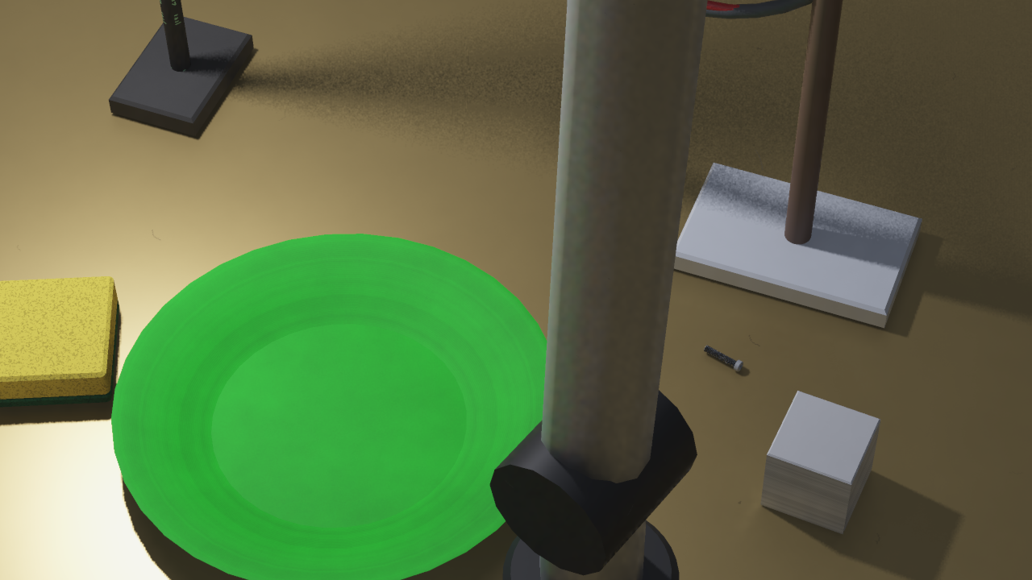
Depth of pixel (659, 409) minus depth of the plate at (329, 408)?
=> about -0.19 m
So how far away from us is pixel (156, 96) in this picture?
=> about 1.39 m
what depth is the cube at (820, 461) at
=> about 1.17 m
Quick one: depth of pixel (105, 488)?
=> about 1.22 m
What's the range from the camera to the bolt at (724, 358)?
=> about 1.27 m
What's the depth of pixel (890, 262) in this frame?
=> about 1.30 m
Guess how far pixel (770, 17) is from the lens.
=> about 1.46 m
